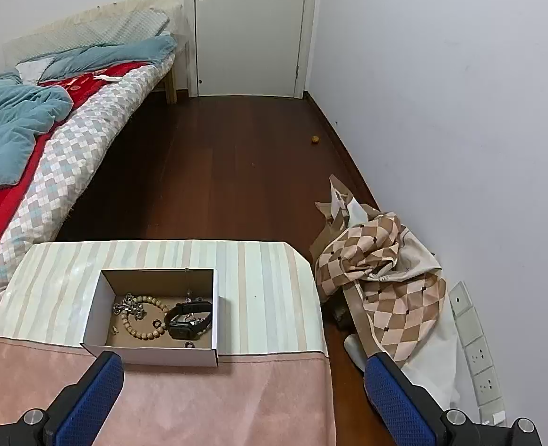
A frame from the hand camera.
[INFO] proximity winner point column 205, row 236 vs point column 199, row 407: Point column 199, row 407.
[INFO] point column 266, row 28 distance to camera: 74 inches.
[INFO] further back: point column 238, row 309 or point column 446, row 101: Point column 446, row 101.
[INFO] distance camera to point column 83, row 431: 2 inches.
